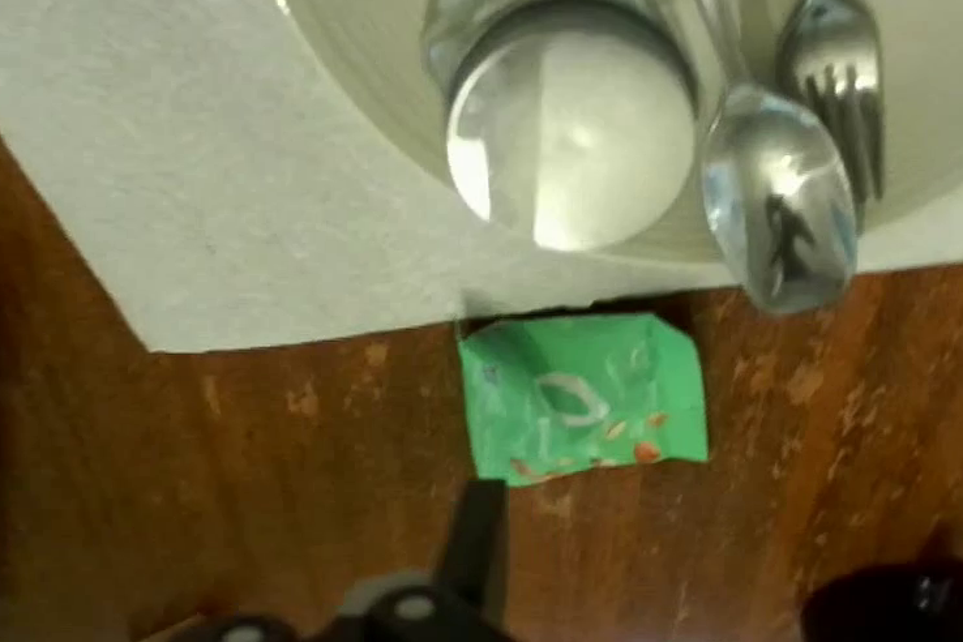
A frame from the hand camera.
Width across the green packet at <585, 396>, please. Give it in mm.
About 82 mm

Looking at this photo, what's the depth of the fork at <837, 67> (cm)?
About 23.5 cm

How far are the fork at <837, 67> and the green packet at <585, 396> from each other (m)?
About 0.135 m

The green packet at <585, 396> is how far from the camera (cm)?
About 32.6 cm

